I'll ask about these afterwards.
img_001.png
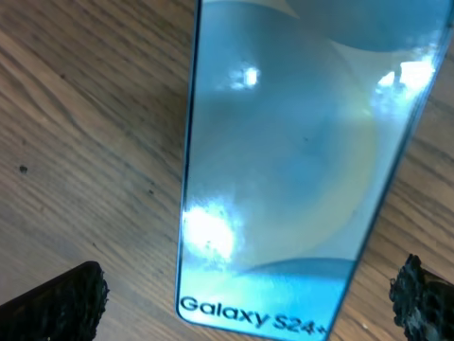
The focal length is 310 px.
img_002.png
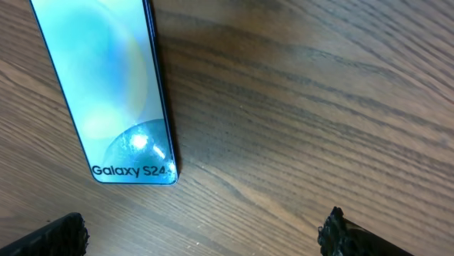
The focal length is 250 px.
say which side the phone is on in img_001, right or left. right
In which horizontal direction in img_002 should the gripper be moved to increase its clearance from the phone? right
